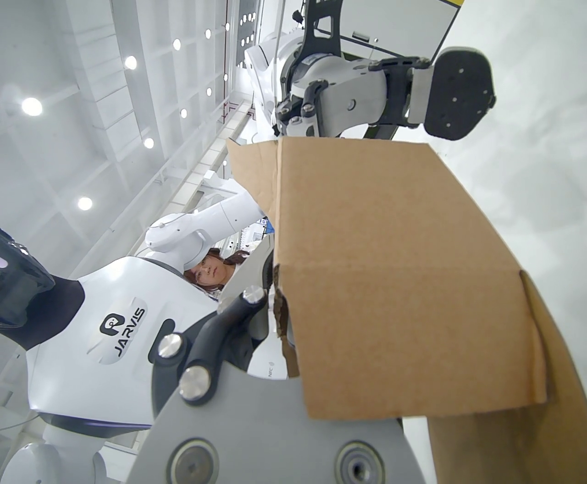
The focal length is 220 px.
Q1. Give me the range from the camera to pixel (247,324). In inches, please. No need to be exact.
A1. 3 in

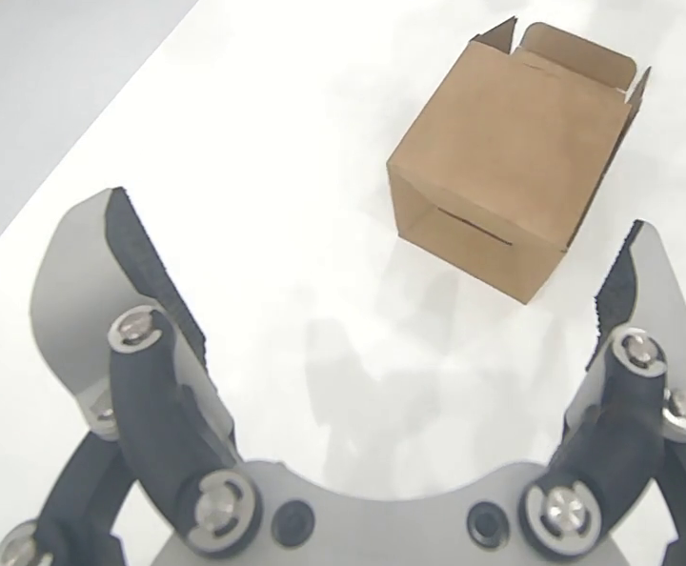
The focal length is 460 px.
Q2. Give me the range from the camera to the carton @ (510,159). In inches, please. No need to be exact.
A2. 7 in

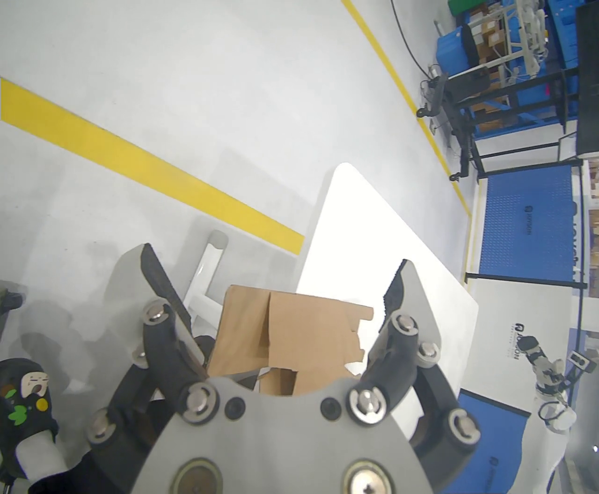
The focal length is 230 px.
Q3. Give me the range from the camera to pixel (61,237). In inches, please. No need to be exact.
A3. 22 in

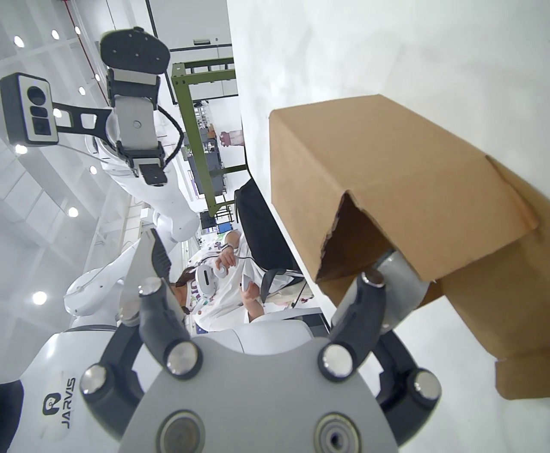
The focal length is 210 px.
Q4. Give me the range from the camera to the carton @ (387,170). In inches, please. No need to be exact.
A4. 3 in

